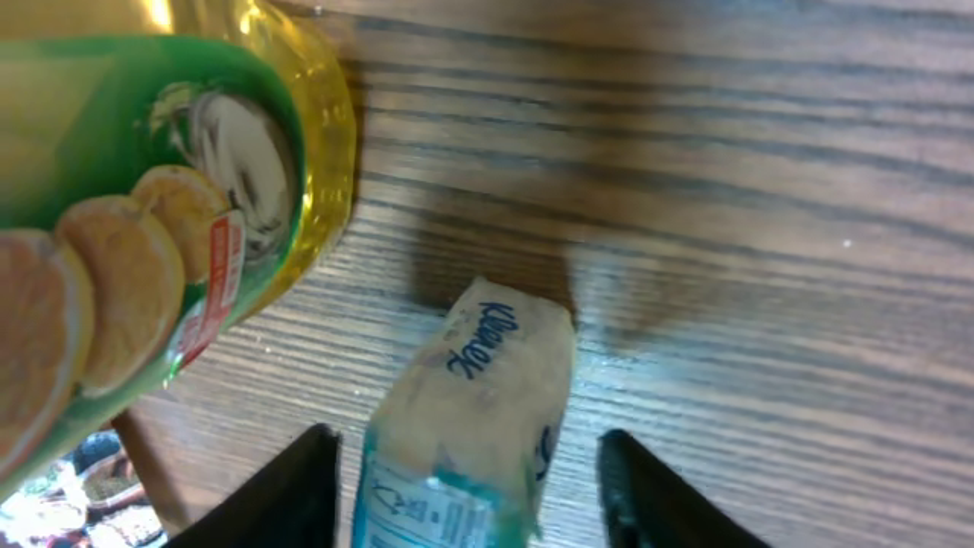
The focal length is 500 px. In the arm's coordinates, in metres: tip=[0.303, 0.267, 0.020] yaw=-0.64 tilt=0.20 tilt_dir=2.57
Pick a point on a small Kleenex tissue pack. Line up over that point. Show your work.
Small Kleenex tissue pack: at (490, 366)
Going straight down, the gripper lands at: (504, 369)
Error right in the image ≈ 0.002 m
Error up in the image ≈ 0.021 m
Image right, in the arm's axes = (cos(yaw), sin(yaw)) = (cos(-0.64), sin(-0.64)) = (0.802, -0.597)
Image up, in the arm's axes = (-sin(yaw), cos(yaw)) = (0.597, 0.802)
Move = error right · image right + error up · image up = 0.002 · (0.802, -0.597) + 0.021 · (0.597, 0.802) = (0.014, 0.016) m
Goal = tip + move = (0.303, 0.267) + (0.014, 0.016) = (0.317, 0.283) m
Length of the move = √(0.014² + 0.016²) = 0.021 m
Lined up already (within 0.02 m)? 0.021 ≥ 0.02, so no
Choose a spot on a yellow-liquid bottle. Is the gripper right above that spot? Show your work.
Yellow-liquid bottle: at (137, 198)
Going straight down, the gripper lands at: (504, 369)
Error right in the image ≈ -0.035 m
Error up in the image ≈ 0.057 m
Image right, in the arm's axes = (cos(yaw), sin(yaw)) = (cos(-0.64), sin(-0.64)) = (0.802, -0.597)
Image up, in the arm's axes = (-sin(yaw), cos(yaw)) = (0.597, 0.802)
Move = error right · image right + error up · image up = -0.035 · (0.802, -0.597) + 0.057 · (0.597, 0.802) = (0.006, 0.067) m
Goal = tip + move = (0.303, 0.267) + (0.006, 0.067) = (0.309, 0.334) m
Length of the move = √(0.006² + 0.067²) = 0.067 m
Lined up (within 0.02 m)? 0.067 ≥ 0.02, so no
